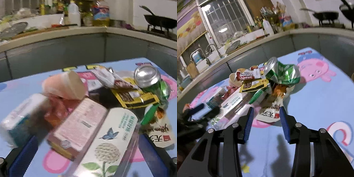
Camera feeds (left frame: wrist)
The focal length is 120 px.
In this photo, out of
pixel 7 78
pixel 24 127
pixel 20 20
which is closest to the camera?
pixel 24 127

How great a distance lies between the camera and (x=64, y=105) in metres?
0.228

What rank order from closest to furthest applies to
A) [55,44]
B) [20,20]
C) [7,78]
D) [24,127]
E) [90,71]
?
[24,127] < [90,71] < [7,78] < [55,44] < [20,20]

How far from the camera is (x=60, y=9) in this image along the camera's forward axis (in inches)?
44.78

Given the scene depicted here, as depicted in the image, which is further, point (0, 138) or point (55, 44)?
point (55, 44)

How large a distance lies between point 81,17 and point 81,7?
141mm

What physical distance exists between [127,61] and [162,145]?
0.411 metres

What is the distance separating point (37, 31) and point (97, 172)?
2.735 feet

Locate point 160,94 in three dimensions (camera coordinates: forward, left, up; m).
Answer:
(0.216, -0.144, -0.009)

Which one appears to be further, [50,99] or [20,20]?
[20,20]

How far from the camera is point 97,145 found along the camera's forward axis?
0.418 ft

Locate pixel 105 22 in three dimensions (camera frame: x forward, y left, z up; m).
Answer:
(1.083, -0.161, 0.656)

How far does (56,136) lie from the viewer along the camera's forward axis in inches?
6.22

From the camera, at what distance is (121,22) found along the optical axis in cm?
112.6

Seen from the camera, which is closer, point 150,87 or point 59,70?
point 150,87

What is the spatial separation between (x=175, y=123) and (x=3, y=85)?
54.5 centimetres

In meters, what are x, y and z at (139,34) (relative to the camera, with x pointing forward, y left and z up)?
(0.715, -0.335, 0.368)

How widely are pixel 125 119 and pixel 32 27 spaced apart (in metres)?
1.146

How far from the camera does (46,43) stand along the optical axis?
694 millimetres

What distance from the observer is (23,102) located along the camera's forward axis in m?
0.182

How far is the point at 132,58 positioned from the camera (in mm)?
838

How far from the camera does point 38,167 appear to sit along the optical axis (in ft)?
0.511

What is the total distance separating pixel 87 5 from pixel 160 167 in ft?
4.796
